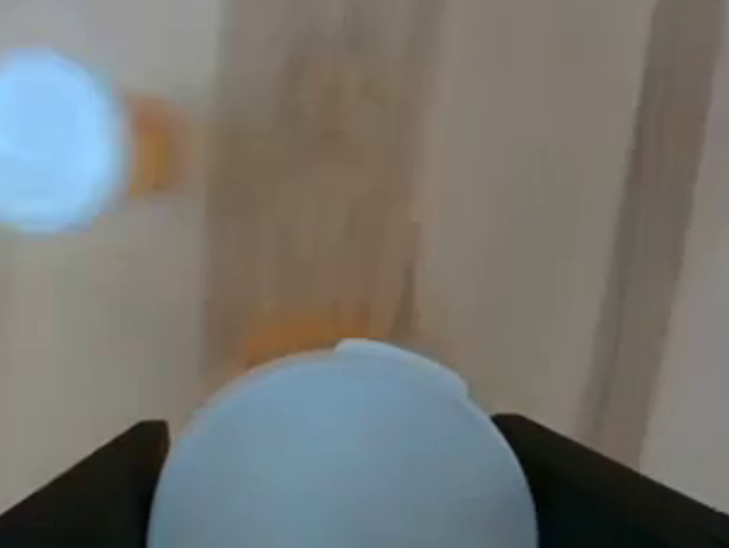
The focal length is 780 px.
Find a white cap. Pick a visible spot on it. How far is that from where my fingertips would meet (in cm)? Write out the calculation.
Where the fingertips would meet: pixel (325, 453), depth ~ 11.0 cm
White cap: pixel (35, 124), depth ~ 11.1 cm
Forward = object depth - fingertip depth = 11.1 - 11.0 = 0.1 cm
Right of the fingertips ~ -4.1 cm
Down from the fingertips ~ -4.6 cm
Distance = sqrt(forward**2 + right**2 + down**2) = sqrt(0.1**2 + (-4.1)**2 + (-4.6)**2) = 6.2 cm
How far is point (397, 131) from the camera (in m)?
0.172
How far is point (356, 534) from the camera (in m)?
0.086
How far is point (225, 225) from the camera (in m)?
0.177
